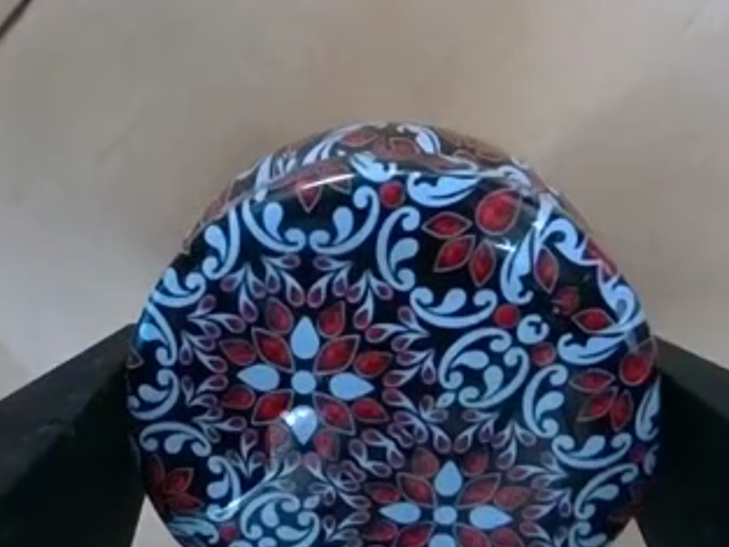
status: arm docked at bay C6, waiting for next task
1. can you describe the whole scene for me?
a glossy round object with red petals and pale blue swirls on a dark background fills much of the view. dark gripper parts show on either side of it, and the surface behind is plain and beige.
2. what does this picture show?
it's a close-up of a shiny, round object covered in a dark floral pattern with red and pale blue details, in front of a plain beige surface.
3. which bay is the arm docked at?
bay C6
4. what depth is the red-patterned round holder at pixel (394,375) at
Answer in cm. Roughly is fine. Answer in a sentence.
The camera's distance to the red-patterned round holder at pixel (394,375) comes out to 8 cm.
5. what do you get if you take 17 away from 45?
45 minus 17 is 28.
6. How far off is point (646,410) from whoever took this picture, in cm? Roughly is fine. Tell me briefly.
The distance from the camera to point (646,410) is 9 cm.
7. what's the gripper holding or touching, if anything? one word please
unclear
